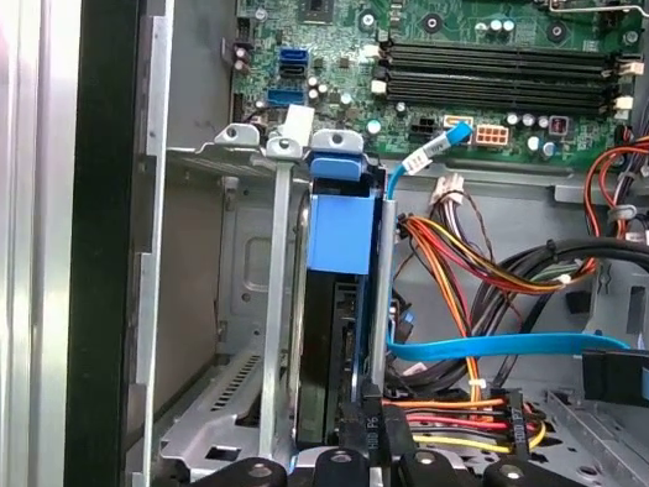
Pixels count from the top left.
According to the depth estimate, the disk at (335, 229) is 0.168 metres from the camera.
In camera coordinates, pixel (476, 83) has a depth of 0.291 metres.
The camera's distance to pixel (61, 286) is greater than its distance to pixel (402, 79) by 0.052 metres.
